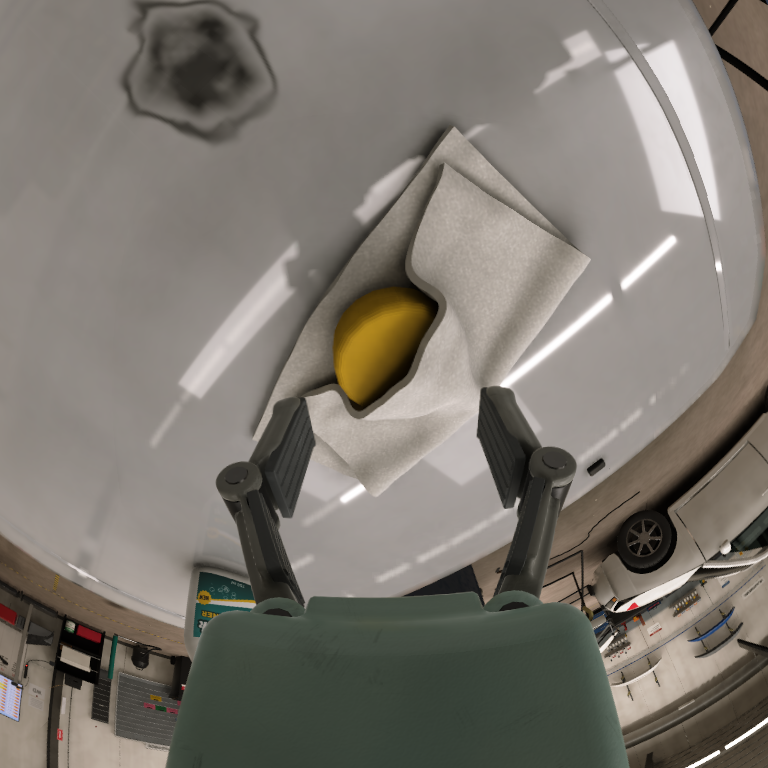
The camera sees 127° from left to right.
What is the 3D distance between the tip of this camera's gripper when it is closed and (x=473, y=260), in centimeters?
11.1

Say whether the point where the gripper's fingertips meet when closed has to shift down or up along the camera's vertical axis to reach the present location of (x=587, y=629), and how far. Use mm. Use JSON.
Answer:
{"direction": "down", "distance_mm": 22}

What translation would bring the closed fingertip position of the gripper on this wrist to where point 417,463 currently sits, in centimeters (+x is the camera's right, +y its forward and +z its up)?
(2.5, 15.6, -5.0)

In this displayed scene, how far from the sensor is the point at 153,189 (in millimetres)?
136

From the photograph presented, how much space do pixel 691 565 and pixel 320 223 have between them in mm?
4100

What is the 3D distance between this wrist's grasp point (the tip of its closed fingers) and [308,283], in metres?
0.102

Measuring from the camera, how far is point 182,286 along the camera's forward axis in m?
0.172

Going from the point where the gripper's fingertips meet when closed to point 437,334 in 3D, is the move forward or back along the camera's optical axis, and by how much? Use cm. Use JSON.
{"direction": "forward", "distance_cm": 2.9}

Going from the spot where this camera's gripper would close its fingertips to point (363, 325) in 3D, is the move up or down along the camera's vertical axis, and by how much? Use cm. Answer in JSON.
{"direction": "up", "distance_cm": 4.7}

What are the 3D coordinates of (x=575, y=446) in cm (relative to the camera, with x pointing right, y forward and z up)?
(20.3, 32.4, -6.6)

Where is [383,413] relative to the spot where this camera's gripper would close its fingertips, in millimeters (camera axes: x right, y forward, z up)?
(-4, 55, 2)

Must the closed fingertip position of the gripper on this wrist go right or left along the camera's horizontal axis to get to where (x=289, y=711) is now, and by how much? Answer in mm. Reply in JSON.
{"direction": "left", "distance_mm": 18}

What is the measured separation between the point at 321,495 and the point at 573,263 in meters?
0.270

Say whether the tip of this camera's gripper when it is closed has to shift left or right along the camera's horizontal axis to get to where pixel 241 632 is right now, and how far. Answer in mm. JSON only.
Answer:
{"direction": "left", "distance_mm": 28}

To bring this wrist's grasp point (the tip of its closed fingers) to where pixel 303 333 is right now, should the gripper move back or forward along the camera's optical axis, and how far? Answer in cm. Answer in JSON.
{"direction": "forward", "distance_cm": 6.3}

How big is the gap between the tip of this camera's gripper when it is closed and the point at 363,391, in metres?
0.061

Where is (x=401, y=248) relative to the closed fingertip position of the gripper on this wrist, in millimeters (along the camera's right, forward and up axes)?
(5, 44, 92)

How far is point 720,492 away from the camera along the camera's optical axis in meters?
2.228

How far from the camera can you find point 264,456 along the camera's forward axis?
0.106 m

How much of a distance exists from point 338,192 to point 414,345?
0.297 ft
